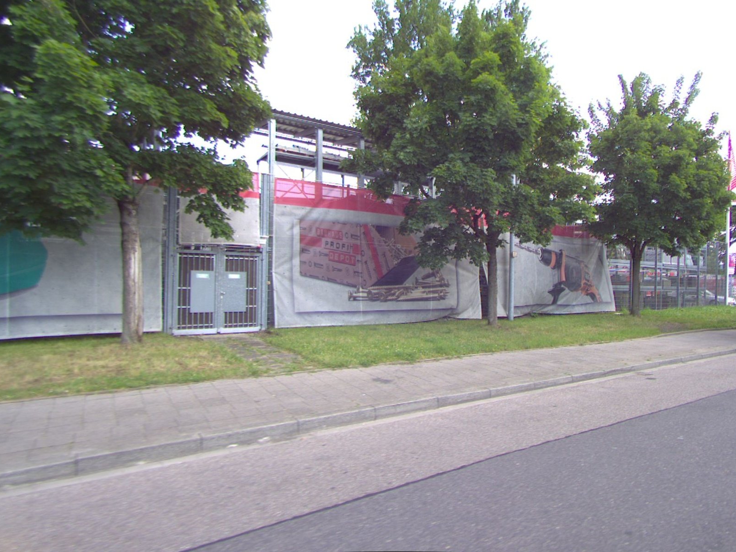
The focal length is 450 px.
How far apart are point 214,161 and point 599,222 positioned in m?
14.4

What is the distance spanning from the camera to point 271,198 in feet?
41.4

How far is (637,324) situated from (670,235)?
21.4 ft

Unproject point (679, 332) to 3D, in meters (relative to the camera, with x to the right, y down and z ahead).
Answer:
(9.27, 1.63, 12.87)

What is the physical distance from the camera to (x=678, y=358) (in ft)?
30.9

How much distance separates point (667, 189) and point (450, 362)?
38.6 feet

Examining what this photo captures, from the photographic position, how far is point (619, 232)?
61.1ft

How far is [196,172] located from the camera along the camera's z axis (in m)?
9.43

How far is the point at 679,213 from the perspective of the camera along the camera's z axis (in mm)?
15551

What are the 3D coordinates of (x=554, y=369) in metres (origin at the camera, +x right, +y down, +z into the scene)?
(3.24, 1.57, 7.66)

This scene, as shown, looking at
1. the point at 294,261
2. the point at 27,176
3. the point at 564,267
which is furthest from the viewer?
the point at 564,267

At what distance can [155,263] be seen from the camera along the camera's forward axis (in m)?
11.1

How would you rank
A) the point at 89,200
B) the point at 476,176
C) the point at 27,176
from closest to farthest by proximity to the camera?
the point at 27,176 → the point at 89,200 → the point at 476,176

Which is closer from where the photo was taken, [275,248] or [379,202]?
[275,248]

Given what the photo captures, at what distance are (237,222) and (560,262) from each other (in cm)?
1320

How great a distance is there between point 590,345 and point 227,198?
8.90 meters

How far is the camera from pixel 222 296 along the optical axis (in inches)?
473

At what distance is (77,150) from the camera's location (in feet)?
22.9

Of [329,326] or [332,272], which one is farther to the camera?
[332,272]

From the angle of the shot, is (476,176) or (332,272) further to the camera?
(332,272)

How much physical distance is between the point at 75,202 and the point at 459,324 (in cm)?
947

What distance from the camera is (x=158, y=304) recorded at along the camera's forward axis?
11.0 metres

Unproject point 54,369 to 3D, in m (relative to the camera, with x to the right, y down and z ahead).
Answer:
(-4.66, 1.34, 7.10)
